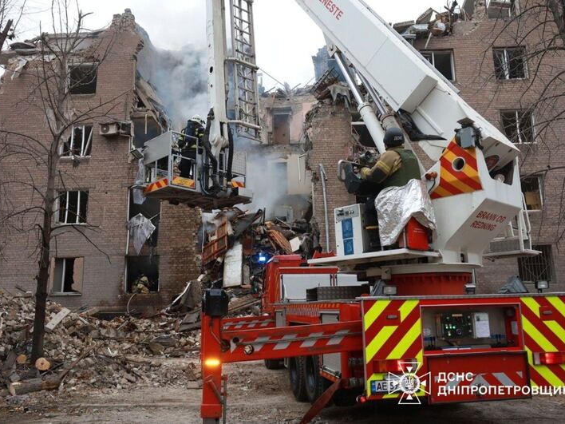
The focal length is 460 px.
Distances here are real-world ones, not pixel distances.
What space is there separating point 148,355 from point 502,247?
961 centimetres

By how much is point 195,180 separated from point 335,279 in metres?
3.18

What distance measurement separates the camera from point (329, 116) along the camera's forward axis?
1876 cm

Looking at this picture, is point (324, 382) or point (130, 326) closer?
point (324, 382)

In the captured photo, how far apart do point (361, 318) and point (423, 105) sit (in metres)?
2.77

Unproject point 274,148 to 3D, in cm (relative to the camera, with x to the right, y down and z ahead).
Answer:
(-44, -334, 2449)

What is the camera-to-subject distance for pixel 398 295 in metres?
5.22

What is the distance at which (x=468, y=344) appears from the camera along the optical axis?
14.9ft

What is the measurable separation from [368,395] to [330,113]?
15.7 m

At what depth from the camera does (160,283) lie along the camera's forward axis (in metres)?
18.0

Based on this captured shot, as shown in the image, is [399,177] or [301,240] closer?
[399,177]

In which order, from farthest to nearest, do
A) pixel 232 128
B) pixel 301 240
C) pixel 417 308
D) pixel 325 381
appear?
pixel 301 240 → pixel 232 128 → pixel 325 381 → pixel 417 308

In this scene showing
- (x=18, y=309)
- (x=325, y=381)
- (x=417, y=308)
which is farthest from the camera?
(x=18, y=309)

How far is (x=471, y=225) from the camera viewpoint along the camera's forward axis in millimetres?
4849

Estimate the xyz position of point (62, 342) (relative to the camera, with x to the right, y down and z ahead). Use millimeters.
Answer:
(-5038, 2999, 10604)

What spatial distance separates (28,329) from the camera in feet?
33.4

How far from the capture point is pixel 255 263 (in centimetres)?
1797

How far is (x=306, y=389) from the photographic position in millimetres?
6901

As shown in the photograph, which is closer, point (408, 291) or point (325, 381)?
point (408, 291)

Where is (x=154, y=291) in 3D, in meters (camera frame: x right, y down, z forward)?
(-5.28, 3.26, 19.08)

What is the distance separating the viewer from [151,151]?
8360 mm

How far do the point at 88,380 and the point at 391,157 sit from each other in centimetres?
688

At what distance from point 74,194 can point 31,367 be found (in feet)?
38.0
